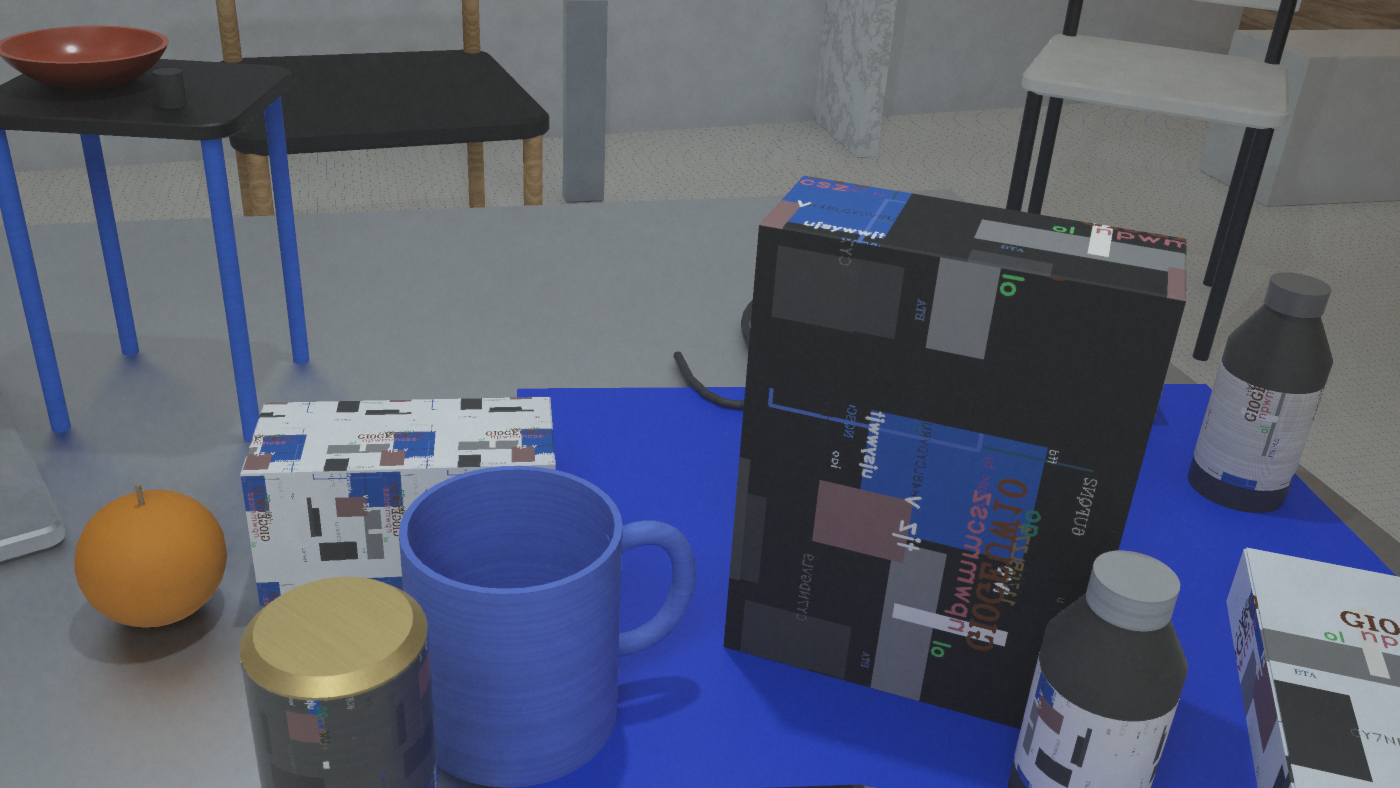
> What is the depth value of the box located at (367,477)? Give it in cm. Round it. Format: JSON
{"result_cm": 54}
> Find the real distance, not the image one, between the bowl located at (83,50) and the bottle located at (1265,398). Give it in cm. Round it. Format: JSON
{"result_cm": 67}
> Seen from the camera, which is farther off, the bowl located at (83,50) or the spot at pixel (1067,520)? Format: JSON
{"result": "bowl located at (83,50)"}
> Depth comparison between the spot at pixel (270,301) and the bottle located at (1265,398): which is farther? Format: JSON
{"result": "spot at pixel (270,301)"}
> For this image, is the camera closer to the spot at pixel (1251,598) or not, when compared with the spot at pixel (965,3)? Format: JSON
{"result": true}
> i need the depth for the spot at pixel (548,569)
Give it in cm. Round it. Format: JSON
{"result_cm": 53}
